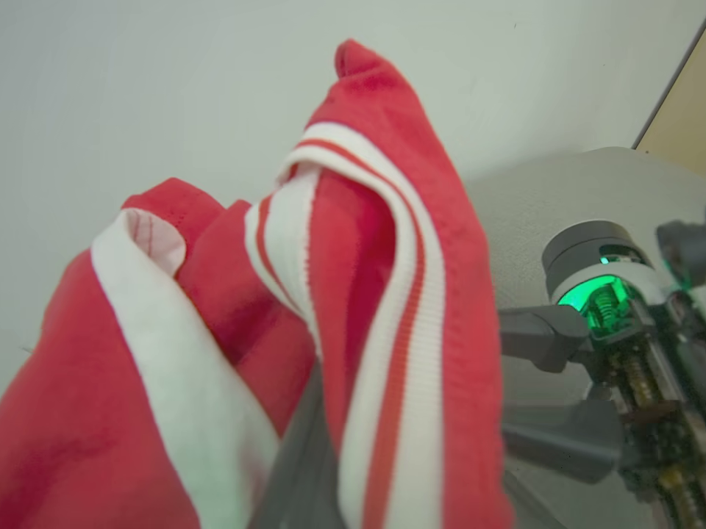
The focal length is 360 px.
- From the camera's point of view, which is nearer: point column 640, row 179 or point column 167, row 147? Tell me briefly.
- Should be point column 167, row 147.
- Guess how far point column 51, row 90 is from the lens. Answer in a sentence.
- Point column 51, row 90 sits about 31.7 cm away.
- Is point column 233, row 111 nearer than 75 cm to the camera or not?
- yep
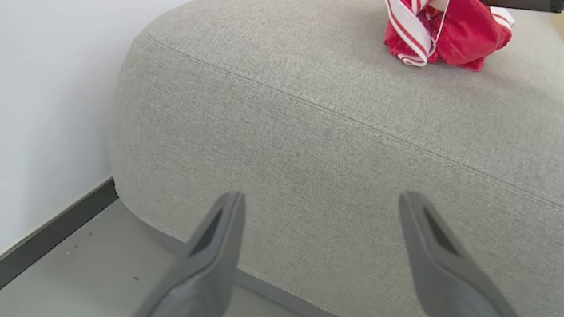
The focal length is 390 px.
- From the camera's point of view, which is nearer: point column 366, row 251 or point column 474, row 172? Tell me briefly.
- Should be point column 474, row 172.
- Guess how far point column 180, row 61 is from the lens. Answer in a sentence.
- Point column 180, row 61 sits about 36.7 cm away.
- Is point column 559, row 123 nearer than 20 cm to the camera or not?
- nope
